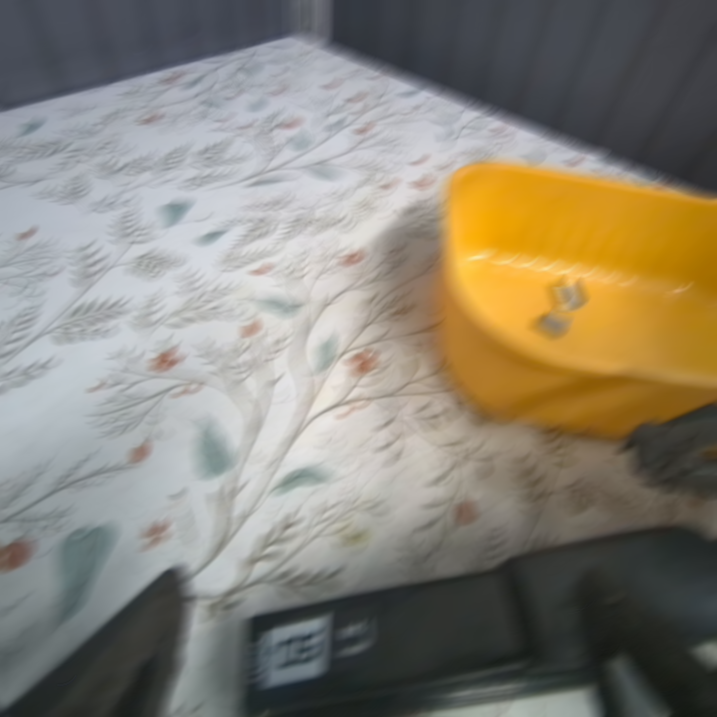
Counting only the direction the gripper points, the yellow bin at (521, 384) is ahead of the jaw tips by 99 millimetres.
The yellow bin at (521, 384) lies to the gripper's right.
